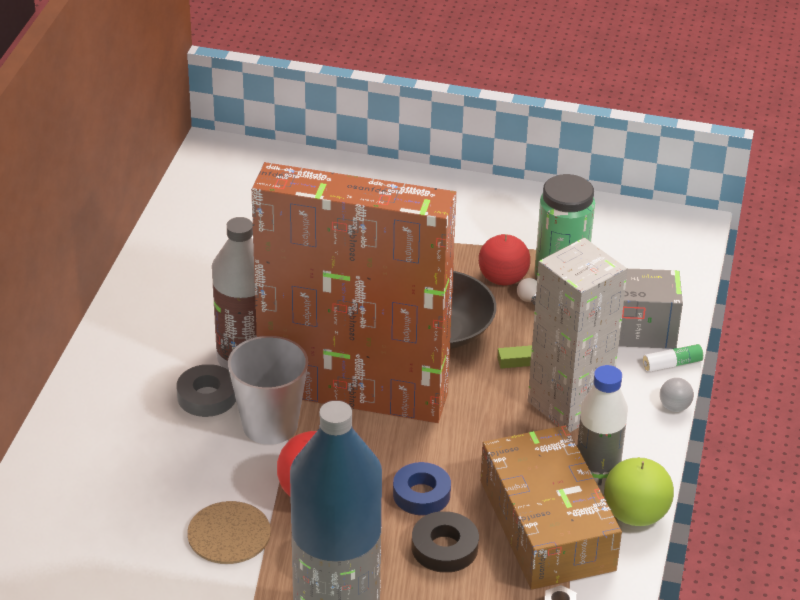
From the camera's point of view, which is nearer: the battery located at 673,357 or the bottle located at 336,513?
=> The bottle
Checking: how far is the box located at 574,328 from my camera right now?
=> Around 219 cm
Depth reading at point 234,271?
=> Around 227 cm
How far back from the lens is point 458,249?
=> Around 254 cm
